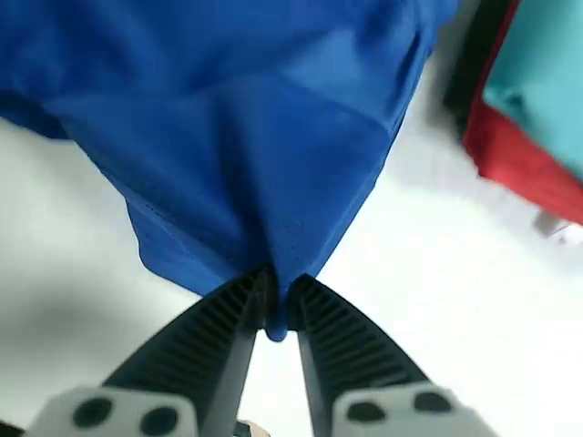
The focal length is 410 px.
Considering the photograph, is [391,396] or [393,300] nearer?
[391,396]

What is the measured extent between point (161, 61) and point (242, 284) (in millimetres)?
129

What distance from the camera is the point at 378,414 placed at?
0.241 feet

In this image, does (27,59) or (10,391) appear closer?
(27,59)

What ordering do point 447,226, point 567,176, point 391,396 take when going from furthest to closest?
point 447,226 → point 567,176 → point 391,396

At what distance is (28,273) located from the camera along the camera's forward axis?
21.8cm

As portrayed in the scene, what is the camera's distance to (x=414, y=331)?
0.237 metres

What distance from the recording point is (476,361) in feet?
0.797

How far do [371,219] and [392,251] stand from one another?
0.022 m

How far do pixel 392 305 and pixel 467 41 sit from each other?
14.4 cm

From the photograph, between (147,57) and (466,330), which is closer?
(147,57)

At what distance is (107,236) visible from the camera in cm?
21.7

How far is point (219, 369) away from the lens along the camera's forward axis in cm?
8.8

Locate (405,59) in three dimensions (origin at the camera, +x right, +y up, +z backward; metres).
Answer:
(0.050, 0.077, -0.198)

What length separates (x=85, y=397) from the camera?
7.3 cm

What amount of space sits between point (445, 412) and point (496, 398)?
0.212m

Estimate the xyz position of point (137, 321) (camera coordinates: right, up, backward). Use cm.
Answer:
(-9.0, -5.7, -22.6)

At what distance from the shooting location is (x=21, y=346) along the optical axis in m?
0.225

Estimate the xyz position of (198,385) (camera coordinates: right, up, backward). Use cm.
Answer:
(-2.1, -3.4, -8.3)

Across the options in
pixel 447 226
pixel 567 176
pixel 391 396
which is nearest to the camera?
pixel 391 396

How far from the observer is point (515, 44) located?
0.520 feet

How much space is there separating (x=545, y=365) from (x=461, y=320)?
6.1 centimetres

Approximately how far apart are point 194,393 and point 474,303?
19.6 centimetres
